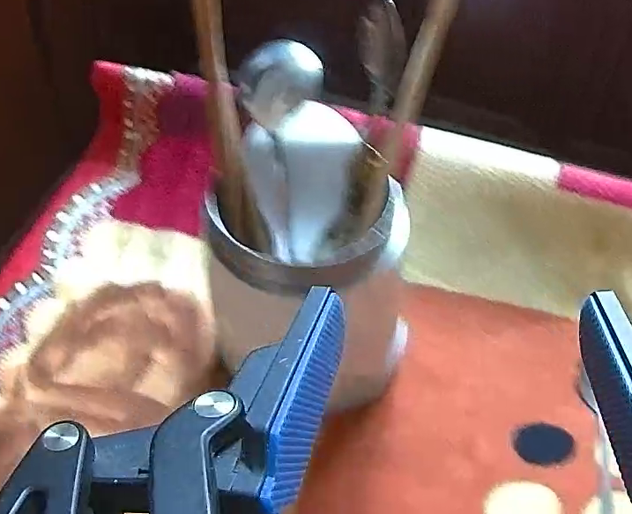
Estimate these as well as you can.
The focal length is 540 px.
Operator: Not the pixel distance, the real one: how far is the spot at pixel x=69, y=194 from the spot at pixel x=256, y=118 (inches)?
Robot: Roughly 9.3in.
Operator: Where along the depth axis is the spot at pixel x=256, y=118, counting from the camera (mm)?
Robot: Roughly 247mm.
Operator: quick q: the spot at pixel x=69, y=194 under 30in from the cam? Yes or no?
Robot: Yes.
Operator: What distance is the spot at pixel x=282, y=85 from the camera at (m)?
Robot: Roughly 0.240m.
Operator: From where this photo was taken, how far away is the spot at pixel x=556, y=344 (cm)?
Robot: Roughly 31.7cm.
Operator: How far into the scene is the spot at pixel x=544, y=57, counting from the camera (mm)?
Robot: Roughly 916mm.
